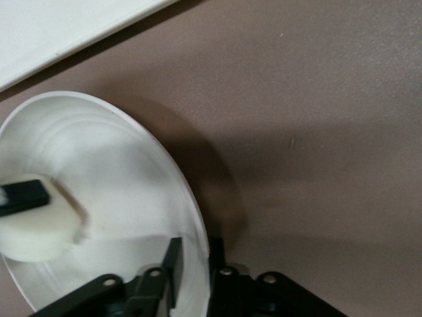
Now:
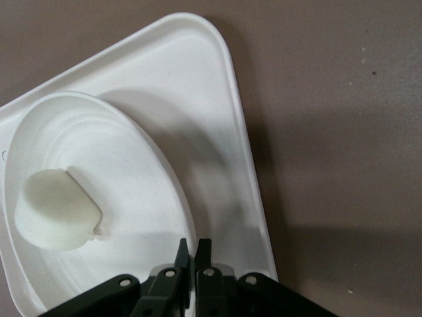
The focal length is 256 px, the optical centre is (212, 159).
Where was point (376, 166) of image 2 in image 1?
out of view
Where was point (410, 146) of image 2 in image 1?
out of view
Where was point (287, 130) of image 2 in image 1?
out of view
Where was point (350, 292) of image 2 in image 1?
out of view
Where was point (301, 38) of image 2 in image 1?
out of view
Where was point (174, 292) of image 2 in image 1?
on the gripper
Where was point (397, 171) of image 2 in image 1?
out of view
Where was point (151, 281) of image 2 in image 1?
on the gripper
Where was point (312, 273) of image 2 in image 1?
out of view
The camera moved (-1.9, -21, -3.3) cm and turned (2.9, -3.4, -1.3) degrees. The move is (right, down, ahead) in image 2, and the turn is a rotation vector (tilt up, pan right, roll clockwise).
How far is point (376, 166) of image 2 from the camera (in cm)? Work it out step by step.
Match in image 1: out of view, so can't triangulate
Estimated depth ≈ 12.3 cm
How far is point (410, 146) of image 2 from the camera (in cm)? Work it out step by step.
Match in image 1: out of view, so can't triangulate
Estimated depth ≈ 11.6 cm
